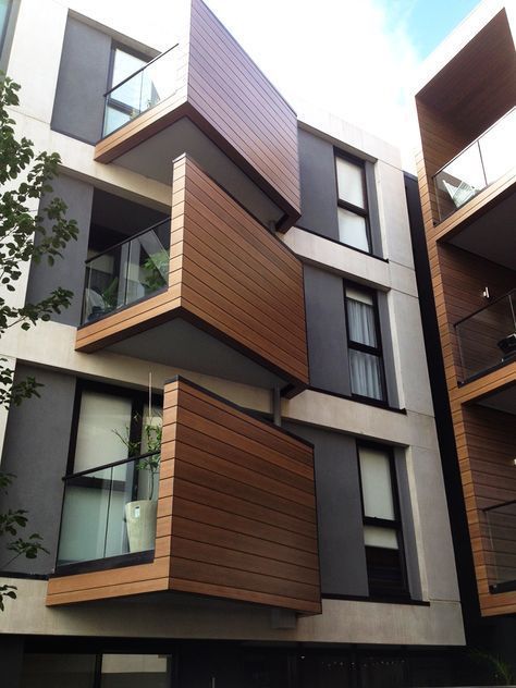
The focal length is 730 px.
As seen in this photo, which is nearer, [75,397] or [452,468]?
[75,397]

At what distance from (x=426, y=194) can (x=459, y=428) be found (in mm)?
4698

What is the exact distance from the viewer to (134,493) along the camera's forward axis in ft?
26.3

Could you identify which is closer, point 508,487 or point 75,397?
point 75,397

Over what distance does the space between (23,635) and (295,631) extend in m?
3.61

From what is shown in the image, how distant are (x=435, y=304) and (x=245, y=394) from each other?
4296 mm

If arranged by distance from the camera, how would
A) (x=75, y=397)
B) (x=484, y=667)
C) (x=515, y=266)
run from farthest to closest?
(x=515, y=266) > (x=484, y=667) > (x=75, y=397)

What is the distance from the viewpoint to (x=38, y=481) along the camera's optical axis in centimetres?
852

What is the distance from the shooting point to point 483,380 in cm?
1172

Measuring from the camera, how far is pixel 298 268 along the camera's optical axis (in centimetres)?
1165

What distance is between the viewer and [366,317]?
13430mm

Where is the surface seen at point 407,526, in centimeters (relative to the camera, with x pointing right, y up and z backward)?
(241, -294, -1173)

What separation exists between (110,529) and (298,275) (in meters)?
5.25

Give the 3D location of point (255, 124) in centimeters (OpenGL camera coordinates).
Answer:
(-4, 356, -1181)

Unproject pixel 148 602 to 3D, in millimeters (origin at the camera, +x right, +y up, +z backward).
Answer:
(-1264, -2988, -8406)

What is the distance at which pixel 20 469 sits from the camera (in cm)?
845

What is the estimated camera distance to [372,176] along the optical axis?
1502cm

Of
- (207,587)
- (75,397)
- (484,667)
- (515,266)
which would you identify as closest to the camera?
(207,587)

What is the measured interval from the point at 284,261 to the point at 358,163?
193 inches

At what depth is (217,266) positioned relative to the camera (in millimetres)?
9617

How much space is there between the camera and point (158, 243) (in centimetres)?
996

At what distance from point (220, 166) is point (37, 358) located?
14.4 ft

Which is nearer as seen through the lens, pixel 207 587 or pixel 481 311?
pixel 207 587
